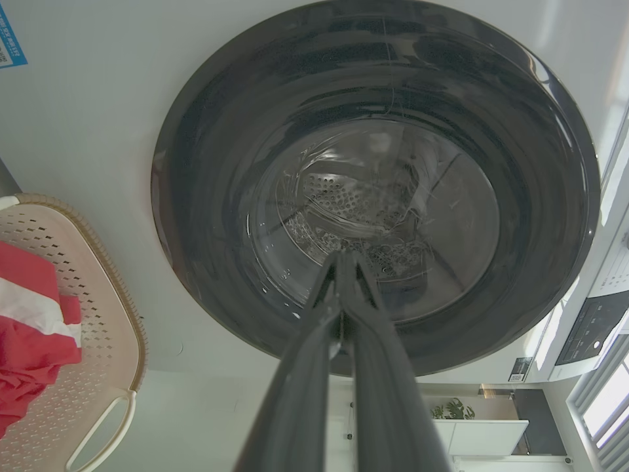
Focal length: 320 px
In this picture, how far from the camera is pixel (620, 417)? The depth is 190.9 cm.
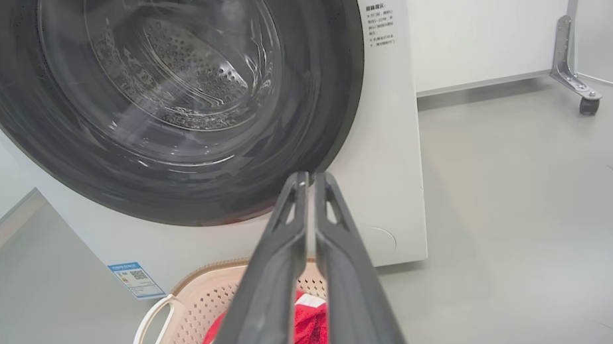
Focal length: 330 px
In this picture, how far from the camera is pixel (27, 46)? The depth is 40.7 cm.
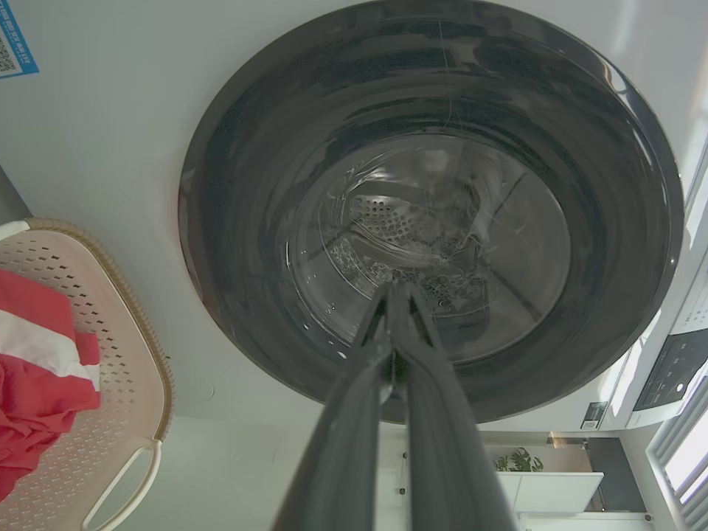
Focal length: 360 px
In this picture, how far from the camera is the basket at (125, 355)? The depth is 44.5 cm.
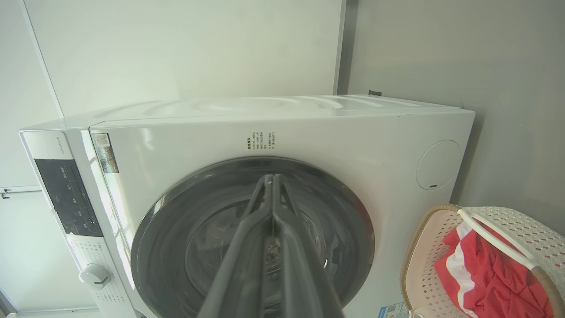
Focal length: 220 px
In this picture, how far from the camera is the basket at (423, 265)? The depth is 45.6 cm.
